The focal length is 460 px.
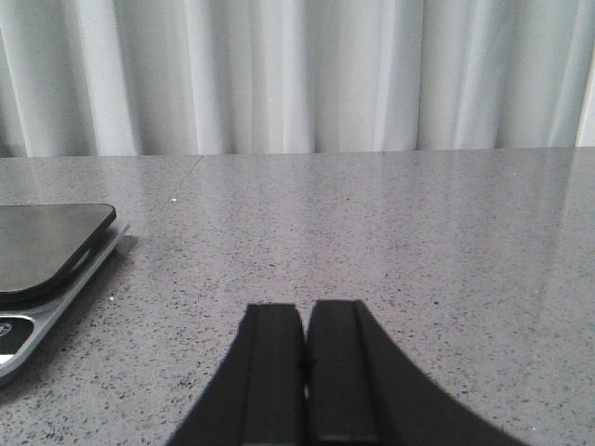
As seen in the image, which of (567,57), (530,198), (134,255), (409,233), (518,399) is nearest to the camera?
(518,399)

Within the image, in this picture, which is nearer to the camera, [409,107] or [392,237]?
[392,237]

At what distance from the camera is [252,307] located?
0.338ft

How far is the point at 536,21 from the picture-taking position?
0.644 m

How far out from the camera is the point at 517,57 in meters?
0.665

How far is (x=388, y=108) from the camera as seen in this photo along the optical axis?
681 mm

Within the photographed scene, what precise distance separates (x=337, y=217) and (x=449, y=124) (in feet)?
1.139

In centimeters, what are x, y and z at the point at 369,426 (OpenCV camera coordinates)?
(1.1, 3.2, 7.0)

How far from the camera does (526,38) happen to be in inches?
25.74

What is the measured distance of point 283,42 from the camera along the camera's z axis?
0.640 metres

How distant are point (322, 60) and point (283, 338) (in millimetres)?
631

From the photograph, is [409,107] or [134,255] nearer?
[134,255]

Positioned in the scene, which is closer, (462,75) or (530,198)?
(530,198)

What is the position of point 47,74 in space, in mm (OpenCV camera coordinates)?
(-359, -200, 672)

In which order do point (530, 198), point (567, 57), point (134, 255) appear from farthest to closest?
point (567, 57)
point (530, 198)
point (134, 255)

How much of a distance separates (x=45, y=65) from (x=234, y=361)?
72.2 centimetres

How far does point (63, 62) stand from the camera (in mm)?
681

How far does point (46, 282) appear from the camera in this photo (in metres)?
0.278

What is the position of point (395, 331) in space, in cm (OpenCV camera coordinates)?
(6.2, 7.3, 28.2)

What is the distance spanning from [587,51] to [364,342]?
28.78 inches

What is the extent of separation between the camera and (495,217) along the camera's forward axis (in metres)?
0.445

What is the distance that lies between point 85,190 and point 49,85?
0.776ft

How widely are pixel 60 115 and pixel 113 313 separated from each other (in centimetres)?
50.4
